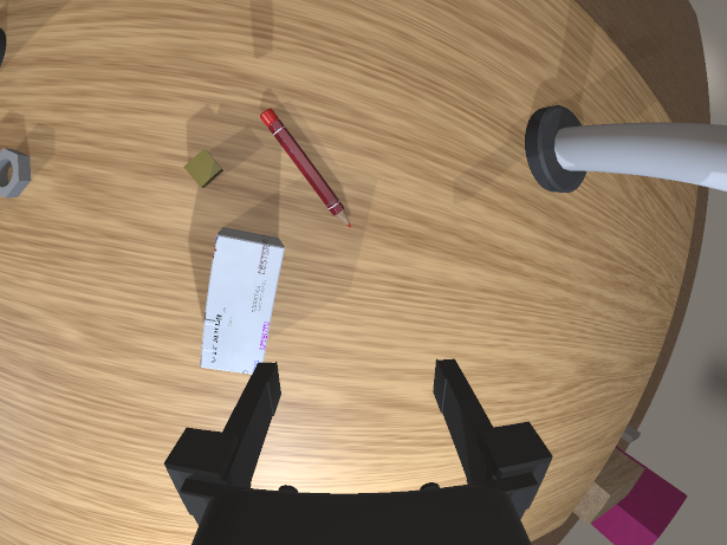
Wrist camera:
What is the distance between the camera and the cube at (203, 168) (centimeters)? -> Roughly 18.2 cm.
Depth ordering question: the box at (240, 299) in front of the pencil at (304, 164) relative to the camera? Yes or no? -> Yes.
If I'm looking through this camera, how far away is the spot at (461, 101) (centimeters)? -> Roughly 24.7 cm.
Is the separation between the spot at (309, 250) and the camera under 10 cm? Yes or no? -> No.
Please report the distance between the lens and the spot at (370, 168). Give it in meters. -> Roughly 0.236 m.
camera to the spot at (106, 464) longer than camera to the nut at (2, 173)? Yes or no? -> Yes.
